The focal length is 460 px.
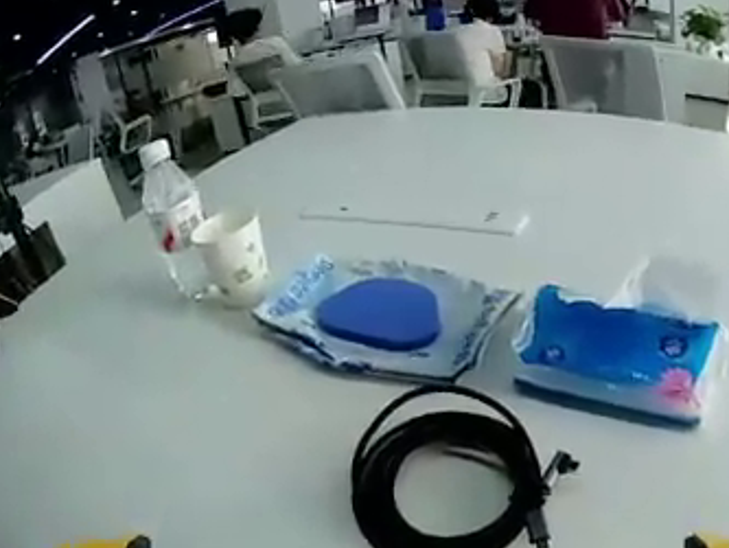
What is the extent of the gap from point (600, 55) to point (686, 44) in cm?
194.1

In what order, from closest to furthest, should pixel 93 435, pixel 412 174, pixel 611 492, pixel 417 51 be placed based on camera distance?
pixel 611 492, pixel 93 435, pixel 412 174, pixel 417 51

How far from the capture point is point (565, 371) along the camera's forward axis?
0.939 ft

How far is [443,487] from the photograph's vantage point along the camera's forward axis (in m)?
0.258

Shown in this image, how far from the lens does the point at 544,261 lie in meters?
0.443

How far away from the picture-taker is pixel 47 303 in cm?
63.3

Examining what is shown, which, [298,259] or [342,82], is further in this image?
[342,82]

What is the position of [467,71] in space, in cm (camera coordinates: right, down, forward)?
(53.4, -112.3, 232.1)

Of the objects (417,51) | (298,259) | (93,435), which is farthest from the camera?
(417,51)

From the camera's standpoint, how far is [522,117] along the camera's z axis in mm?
933

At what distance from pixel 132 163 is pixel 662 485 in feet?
15.497

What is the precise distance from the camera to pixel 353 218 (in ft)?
2.002

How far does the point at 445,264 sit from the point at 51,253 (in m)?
2.046

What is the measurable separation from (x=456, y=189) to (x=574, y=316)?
36.8 centimetres

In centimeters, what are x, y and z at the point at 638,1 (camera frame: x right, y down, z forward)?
(273.0, -300.7, 362.4)

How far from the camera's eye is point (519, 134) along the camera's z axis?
2.704 ft

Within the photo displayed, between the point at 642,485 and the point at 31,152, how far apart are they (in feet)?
17.096

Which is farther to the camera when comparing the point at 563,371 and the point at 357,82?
the point at 357,82

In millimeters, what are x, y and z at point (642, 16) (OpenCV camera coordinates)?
(2759, -2817, 3642)

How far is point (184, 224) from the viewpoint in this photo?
47.0 centimetres

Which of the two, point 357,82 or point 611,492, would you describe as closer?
point 611,492

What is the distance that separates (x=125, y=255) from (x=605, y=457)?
0.725 metres

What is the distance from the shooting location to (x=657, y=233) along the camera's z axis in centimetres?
45.4
